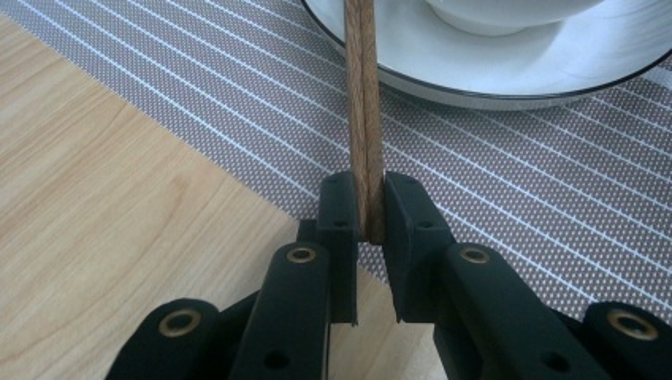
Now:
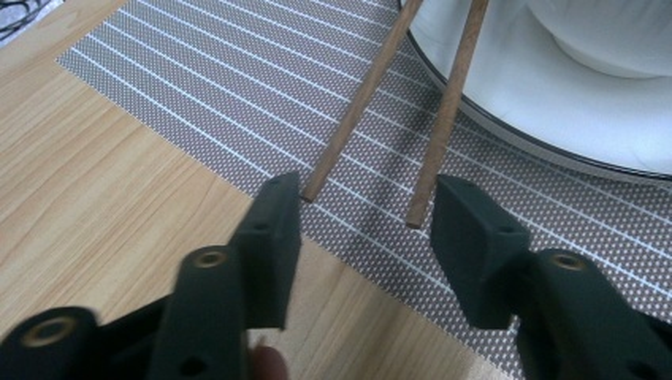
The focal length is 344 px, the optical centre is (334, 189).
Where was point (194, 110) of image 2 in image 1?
[114, 48]
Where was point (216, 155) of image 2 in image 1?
[129, 86]
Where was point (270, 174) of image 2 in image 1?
[175, 103]
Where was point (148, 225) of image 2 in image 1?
[57, 142]
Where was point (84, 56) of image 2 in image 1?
out of view
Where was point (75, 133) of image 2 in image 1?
out of view
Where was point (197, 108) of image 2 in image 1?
[117, 46]
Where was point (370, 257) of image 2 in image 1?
[250, 169]
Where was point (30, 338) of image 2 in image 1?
on the gripper
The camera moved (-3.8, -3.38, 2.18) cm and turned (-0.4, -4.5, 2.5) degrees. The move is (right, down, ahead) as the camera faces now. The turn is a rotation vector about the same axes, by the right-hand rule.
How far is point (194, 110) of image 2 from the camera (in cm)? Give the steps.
In image 1: (114, 48)
Lens distortion: small
Corrected for the turn = (114, 48) rotated by (0.4, 4.5, -2.5) degrees = (144, 60)
Parallax in x = 144 - 194 = -50 px
Pixels from centre = 144 - 334 = -190 px
Depth = (focal length · move right - pixels from centre · move ahead) / parallax = (344 · (-3.8) - (-190) · 2.18) / (-50) = (-1307.2 - (-414.2)) / (-50) = -893 / (-50) = 17.9 cm
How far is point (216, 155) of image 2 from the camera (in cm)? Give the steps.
In image 1: (129, 86)
Lens distortion: small
Corrected for the turn = (129, 86) rotated by (0.4, 4.5, -2.5) degrees = (160, 96)
Parallax in y = 96 - 155 = -59 px
Pixels from centre = 96 - 189 = -93 px
Depth = (focal length · move down - pixels from centre · move ahead) / parallax = (344 · (-3.38) - (-93) · 2.18) / (-59) = (-1162.72 - (-202.74)) / (-59) = -959.98 / (-59) = 16.3 cm
